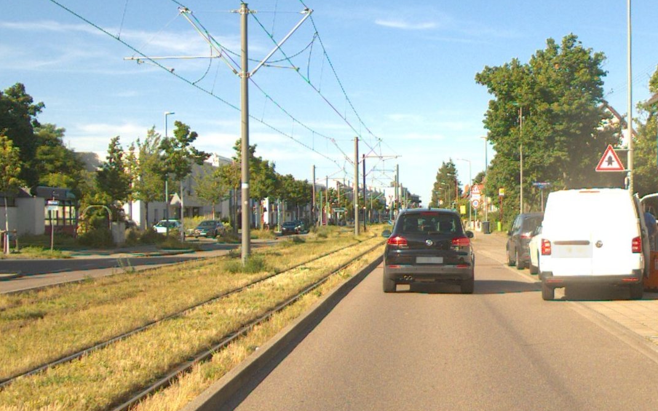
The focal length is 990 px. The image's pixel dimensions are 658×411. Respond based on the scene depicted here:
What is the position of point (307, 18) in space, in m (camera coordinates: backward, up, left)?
(-28.37, 5.06, 0.58)

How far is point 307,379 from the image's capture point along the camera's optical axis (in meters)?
9.30

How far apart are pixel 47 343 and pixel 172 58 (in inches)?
676

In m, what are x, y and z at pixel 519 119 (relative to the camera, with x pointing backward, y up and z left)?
(-67.22, 5.64, -13.05)

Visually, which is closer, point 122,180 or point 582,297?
point 582,297

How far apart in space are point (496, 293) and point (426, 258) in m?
1.75

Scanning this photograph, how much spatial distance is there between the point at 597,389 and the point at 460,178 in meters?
61.2

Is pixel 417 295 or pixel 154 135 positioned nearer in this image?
pixel 417 295

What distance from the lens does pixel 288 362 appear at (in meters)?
10.4

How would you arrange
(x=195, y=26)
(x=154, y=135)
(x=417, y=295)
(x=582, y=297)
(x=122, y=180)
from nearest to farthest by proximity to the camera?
(x=582, y=297) < (x=417, y=295) < (x=195, y=26) < (x=122, y=180) < (x=154, y=135)

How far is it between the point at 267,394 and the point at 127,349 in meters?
3.64

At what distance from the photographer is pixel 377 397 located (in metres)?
8.32

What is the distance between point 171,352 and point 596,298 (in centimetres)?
918

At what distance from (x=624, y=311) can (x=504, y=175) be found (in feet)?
175

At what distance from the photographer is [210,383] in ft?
30.5

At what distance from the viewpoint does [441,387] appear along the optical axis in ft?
28.8

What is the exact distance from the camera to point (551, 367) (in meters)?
9.76

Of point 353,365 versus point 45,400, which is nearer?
point 45,400

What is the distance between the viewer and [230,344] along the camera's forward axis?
1233 cm

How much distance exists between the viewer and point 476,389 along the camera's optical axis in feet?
28.1

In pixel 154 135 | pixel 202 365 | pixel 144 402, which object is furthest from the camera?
pixel 154 135

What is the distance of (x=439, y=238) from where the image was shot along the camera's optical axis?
18916mm

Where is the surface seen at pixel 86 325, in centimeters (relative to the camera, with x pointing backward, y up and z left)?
(-1463, -163, 343)
